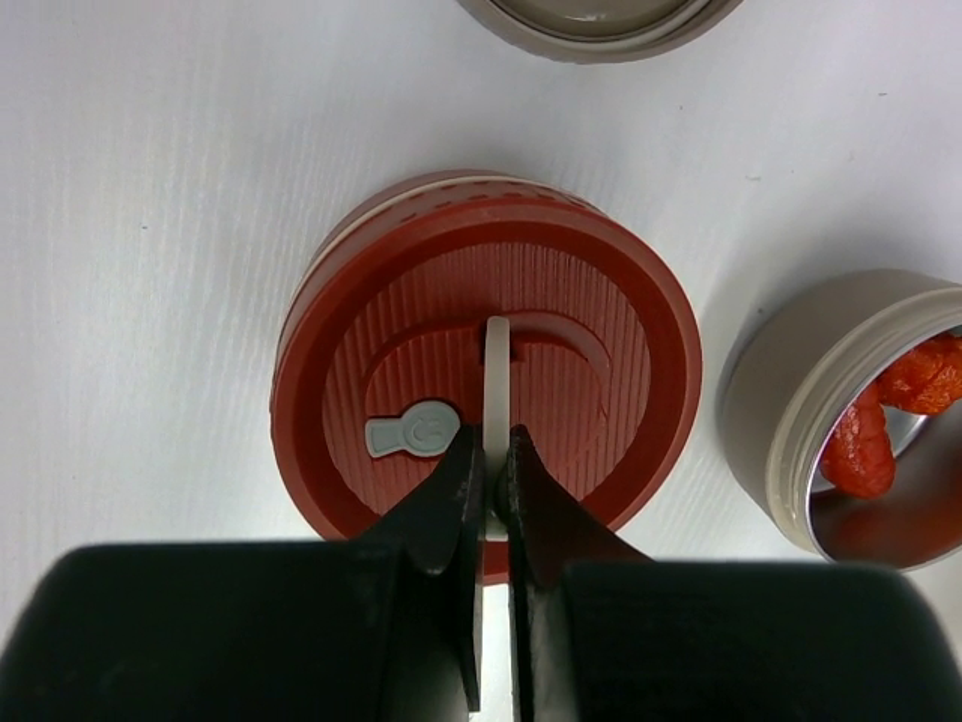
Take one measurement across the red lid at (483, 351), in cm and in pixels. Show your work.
True size ~ 10.3 cm
Opposite edges: (278, 359), (698, 343)
Apparent size = sqrt((698 - 278)**2 + (359 - 343)**2) = 420 px
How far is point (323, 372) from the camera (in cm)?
13.8
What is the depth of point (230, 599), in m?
0.032
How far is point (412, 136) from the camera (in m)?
0.179
